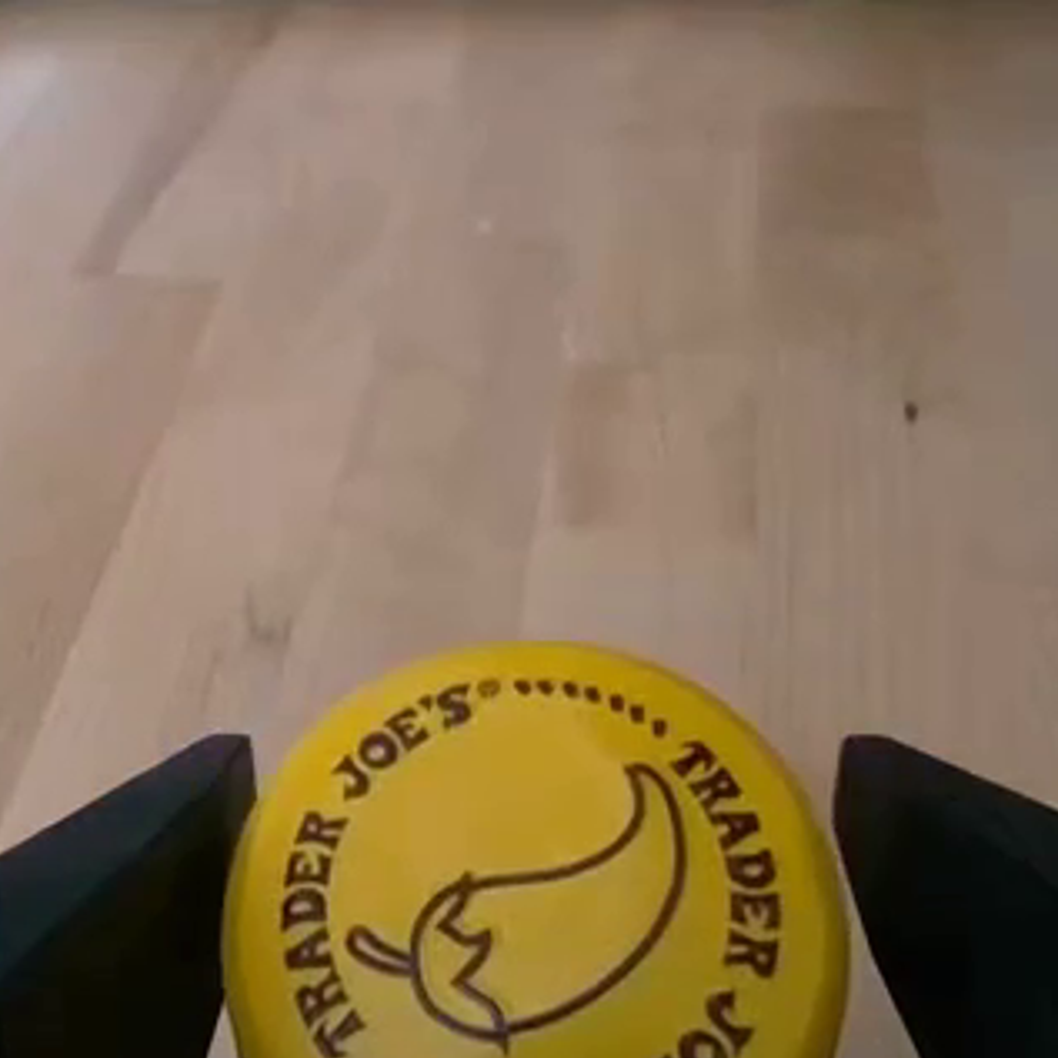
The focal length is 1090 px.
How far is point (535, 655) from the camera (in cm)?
9.1
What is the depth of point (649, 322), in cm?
26.8
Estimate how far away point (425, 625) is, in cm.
22.4
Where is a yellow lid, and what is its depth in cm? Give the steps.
Pixel: (539, 919)
Endpoints: (224, 924), (842, 919)
Size in the image = sqrt((842 - 224)**2 + (924 - 919)**2) = 618 px
True size ~ 4.5 cm
Depth = focal length * true size / size in the image = 1090 * 4.5 / 618 = 7.9 cm
